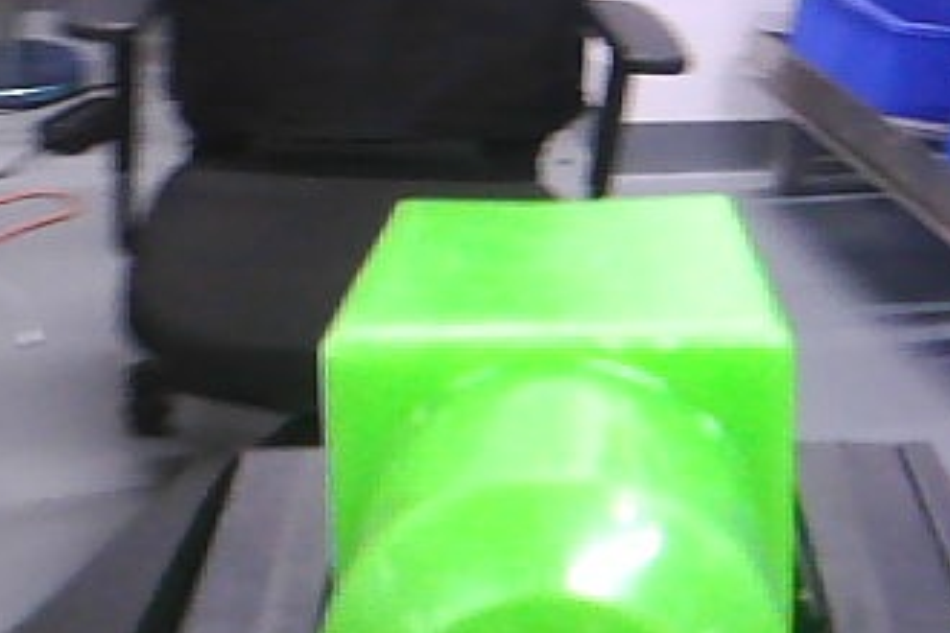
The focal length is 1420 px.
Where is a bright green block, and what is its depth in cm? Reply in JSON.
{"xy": [557, 343], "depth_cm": 9.1}
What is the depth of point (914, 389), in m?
2.12
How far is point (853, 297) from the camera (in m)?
2.35
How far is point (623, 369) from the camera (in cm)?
9.2
